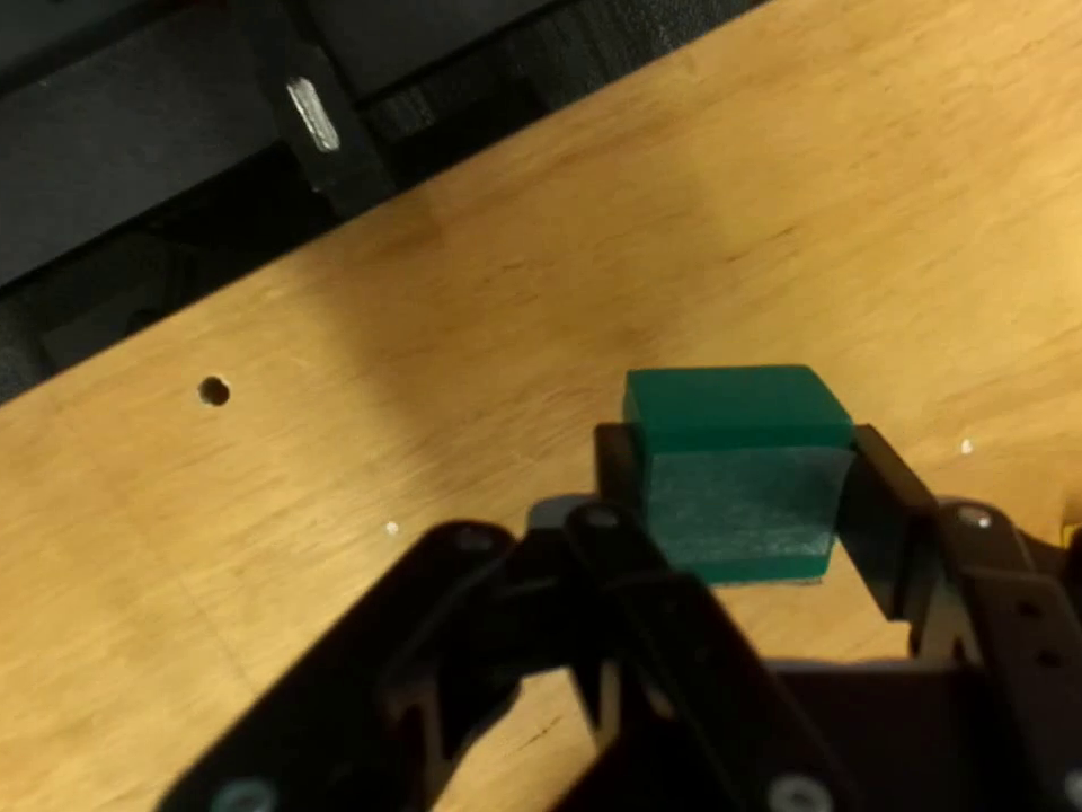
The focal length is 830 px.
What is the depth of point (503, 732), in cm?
28.0
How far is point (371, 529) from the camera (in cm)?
26.4
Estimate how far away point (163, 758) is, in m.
0.265
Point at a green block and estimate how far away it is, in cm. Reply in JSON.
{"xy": [748, 509], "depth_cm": 15.7}
